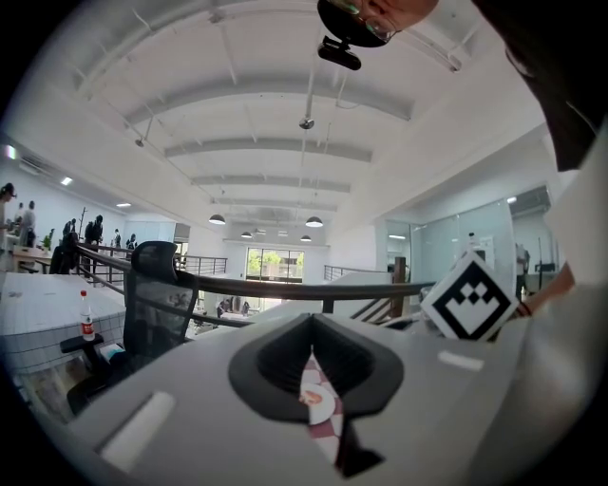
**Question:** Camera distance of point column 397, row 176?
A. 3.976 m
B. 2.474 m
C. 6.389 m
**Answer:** B

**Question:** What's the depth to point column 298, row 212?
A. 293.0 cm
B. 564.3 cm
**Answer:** B

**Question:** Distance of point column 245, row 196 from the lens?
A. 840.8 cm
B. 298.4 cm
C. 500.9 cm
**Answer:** C

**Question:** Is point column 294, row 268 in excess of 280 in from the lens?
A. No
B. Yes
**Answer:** A

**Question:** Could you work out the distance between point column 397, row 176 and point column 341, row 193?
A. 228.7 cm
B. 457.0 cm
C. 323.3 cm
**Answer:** A

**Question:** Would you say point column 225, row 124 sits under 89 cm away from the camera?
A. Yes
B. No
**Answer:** B

